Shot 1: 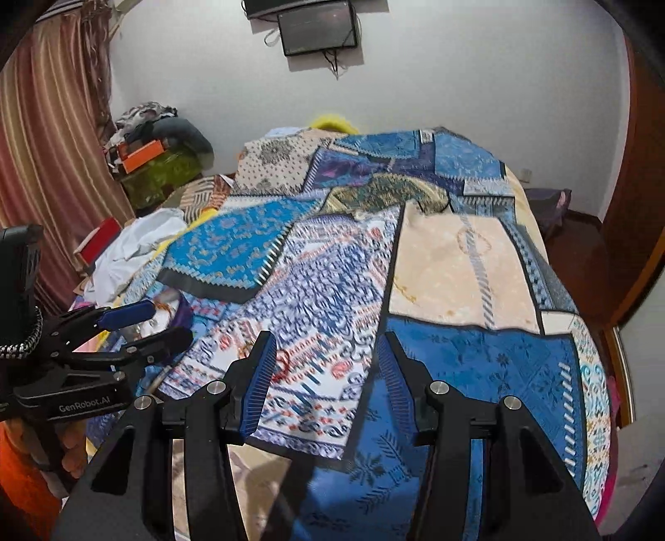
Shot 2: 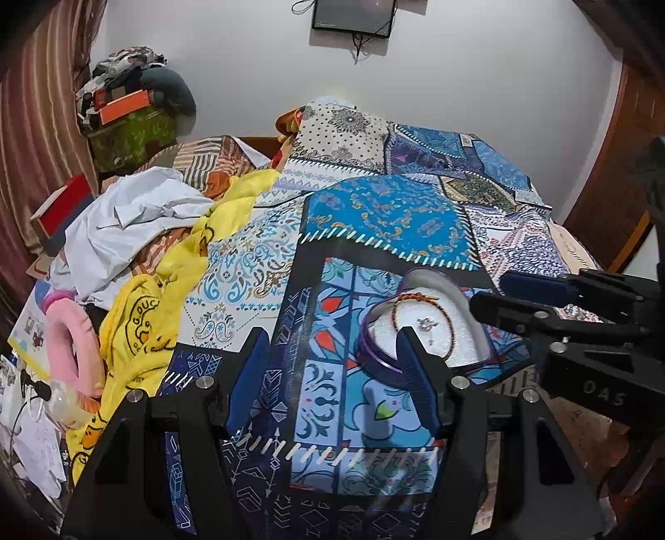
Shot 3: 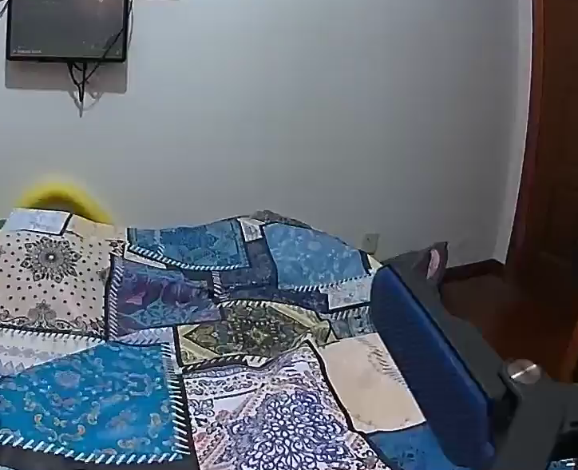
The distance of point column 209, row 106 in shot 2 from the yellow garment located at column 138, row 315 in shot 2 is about 143.6 centimetres.
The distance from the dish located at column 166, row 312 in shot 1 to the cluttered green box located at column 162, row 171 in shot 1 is 150.3 centimetres.
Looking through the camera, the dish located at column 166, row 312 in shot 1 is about 28.0 centimetres away.
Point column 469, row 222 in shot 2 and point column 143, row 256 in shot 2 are 60.4 centimetres apart.
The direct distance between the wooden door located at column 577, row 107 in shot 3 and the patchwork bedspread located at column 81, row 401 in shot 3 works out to 218.5 centimetres.
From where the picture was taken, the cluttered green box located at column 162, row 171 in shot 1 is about 130.7 centimetres away.
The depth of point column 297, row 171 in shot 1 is 63.1 centimetres.
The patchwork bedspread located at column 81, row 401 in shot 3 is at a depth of 48.9 centimetres.
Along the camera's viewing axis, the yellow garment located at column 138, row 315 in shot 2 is 34.3 centimetres out.
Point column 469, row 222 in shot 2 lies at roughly 32.3 centimetres from the camera.
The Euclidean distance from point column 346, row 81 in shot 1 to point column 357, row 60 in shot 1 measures 14.1 centimetres.
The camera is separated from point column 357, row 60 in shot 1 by 100.5 centimetres.
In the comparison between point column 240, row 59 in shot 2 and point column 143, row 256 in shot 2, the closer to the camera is point column 143, row 256 in shot 2.
